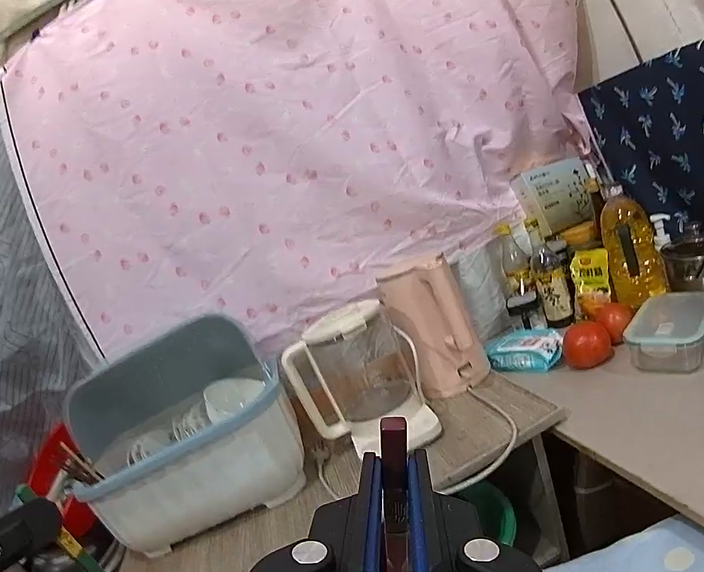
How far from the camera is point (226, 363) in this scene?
2.594 ft

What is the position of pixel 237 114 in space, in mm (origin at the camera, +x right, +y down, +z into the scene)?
(-235, -353, 824)

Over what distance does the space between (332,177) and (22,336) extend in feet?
2.461

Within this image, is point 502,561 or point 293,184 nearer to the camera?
point 502,561

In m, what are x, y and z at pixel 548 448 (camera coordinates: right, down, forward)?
(0.366, 0.296, 0.718)

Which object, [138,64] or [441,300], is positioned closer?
[441,300]

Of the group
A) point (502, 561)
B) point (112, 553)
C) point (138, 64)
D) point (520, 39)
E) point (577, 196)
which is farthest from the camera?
point (577, 196)

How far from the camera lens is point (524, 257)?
973 millimetres

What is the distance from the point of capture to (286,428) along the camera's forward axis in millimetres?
650

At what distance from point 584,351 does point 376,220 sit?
486 mm

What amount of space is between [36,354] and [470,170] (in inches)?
41.96

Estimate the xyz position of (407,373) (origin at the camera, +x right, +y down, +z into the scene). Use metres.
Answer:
(0.092, 0.144, 0.709)

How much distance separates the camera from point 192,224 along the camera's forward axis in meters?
0.826

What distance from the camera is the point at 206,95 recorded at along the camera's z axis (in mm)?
805

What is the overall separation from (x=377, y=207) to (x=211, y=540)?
708mm

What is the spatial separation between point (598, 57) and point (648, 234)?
596 millimetres

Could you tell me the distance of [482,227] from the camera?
3.255ft

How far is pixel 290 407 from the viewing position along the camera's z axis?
0.687m

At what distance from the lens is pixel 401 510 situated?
10.8 cm

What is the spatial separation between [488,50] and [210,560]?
1.166 m

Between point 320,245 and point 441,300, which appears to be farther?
point 320,245

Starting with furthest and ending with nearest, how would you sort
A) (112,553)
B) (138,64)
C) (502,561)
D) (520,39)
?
1. (520,39)
2. (138,64)
3. (112,553)
4. (502,561)

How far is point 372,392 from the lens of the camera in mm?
689
